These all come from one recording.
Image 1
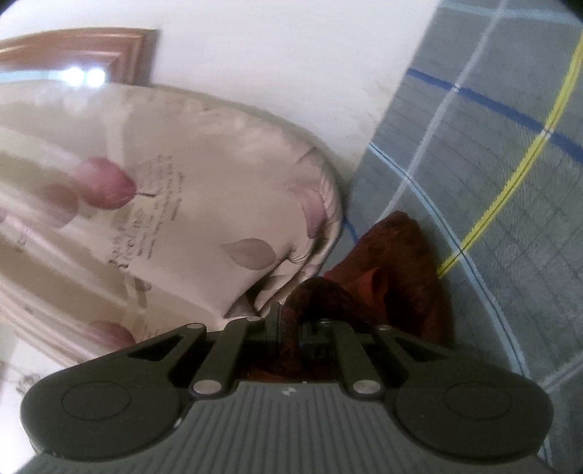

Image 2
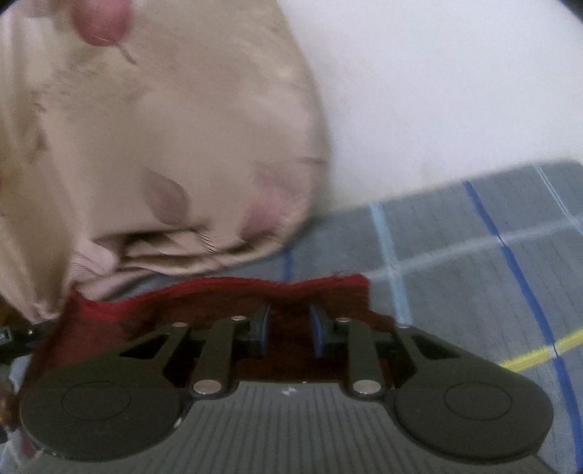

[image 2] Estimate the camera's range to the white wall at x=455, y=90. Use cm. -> 18.1
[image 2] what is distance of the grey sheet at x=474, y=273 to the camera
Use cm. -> 17.8
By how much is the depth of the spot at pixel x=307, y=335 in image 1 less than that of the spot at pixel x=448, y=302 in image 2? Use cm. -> 8.2
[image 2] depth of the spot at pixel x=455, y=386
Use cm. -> 4.9
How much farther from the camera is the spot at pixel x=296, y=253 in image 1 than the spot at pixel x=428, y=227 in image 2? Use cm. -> 19.4
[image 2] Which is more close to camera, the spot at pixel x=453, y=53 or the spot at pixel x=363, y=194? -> spot at pixel x=453, y=53
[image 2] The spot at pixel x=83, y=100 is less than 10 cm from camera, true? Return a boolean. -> False
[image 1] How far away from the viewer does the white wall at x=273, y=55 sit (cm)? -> 23.8
